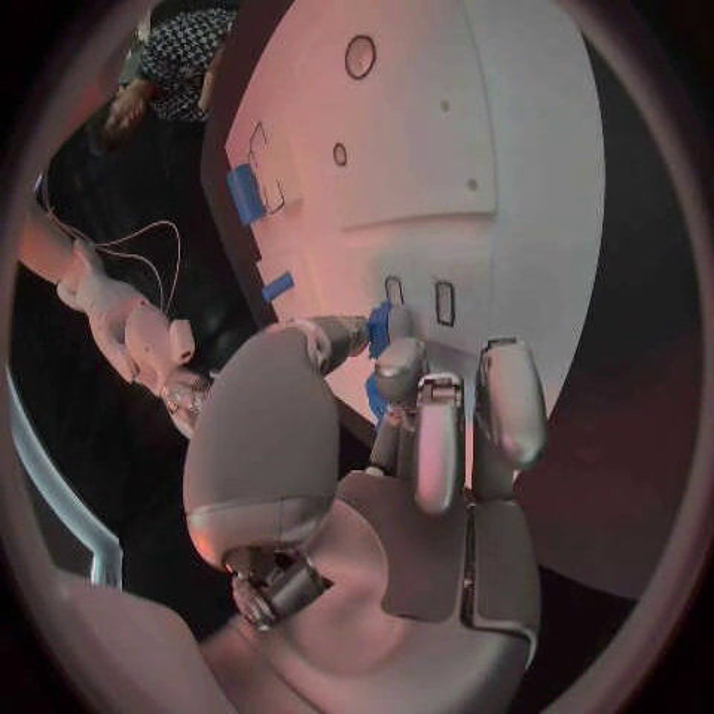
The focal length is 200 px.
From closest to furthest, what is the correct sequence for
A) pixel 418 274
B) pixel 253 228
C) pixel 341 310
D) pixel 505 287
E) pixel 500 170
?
1. pixel 500 170
2. pixel 505 287
3. pixel 418 274
4. pixel 341 310
5. pixel 253 228

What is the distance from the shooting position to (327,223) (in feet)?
0.494

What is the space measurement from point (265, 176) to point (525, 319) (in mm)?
228

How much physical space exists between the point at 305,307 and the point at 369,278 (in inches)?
4.70

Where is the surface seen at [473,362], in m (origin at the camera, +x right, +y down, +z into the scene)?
(0.074, 0.002, 0.120)

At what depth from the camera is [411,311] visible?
0.438 ft

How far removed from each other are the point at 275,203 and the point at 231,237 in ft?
1.024

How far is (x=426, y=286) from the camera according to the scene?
0.383ft

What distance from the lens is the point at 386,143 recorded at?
0.277ft

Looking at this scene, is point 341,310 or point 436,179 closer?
point 436,179

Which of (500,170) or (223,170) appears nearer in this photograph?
(500,170)

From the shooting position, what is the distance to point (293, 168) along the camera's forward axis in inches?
5.47

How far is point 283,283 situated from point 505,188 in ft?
0.712

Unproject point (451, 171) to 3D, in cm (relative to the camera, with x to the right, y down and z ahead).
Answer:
(4.2, -6.9, 7.3)

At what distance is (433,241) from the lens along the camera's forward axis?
4.00 inches

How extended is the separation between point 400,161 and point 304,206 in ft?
0.347

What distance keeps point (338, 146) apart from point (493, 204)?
0.318ft

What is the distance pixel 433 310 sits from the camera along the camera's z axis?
121 millimetres

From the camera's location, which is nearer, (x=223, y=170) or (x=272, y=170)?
(x=272, y=170)

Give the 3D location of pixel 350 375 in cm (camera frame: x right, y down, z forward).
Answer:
(-1.3, 1.9, 27.5)

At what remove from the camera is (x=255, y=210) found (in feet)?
0.636

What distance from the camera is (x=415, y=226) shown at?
105 mm

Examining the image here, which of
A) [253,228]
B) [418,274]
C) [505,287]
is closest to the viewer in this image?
[505,287]
